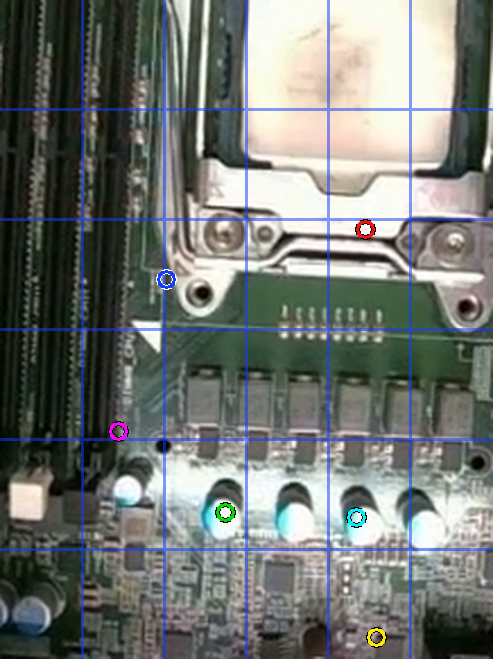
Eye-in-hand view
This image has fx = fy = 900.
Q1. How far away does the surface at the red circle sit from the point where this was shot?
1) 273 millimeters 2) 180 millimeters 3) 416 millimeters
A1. 2)

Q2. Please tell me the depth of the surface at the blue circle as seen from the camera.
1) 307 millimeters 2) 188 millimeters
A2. 2)

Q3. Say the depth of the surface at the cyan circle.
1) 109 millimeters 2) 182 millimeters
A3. 2)

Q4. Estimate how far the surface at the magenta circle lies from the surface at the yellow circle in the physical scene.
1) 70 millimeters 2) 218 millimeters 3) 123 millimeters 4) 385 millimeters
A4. 1)

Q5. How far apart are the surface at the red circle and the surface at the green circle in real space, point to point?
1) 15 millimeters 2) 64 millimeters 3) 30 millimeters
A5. 2)

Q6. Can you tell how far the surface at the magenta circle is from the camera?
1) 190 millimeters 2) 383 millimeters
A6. 1)

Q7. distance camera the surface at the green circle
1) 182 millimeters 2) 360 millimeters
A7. 1)

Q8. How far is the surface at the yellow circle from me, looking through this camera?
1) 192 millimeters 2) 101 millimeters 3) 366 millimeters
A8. 1)

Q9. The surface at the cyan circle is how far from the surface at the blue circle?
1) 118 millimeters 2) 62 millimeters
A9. 2)

